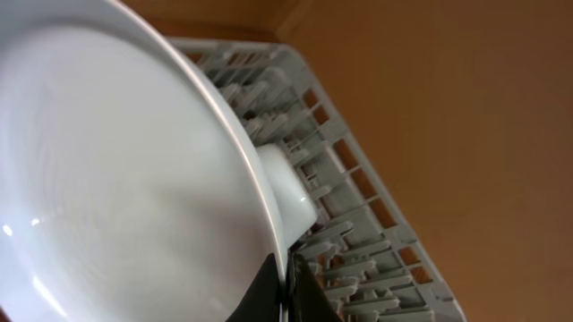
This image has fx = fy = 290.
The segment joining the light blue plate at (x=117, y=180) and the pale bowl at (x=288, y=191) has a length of 18 centimetres.
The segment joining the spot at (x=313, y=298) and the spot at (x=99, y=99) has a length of 10 centimetres.
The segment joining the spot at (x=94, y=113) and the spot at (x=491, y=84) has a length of 48 centimetres.
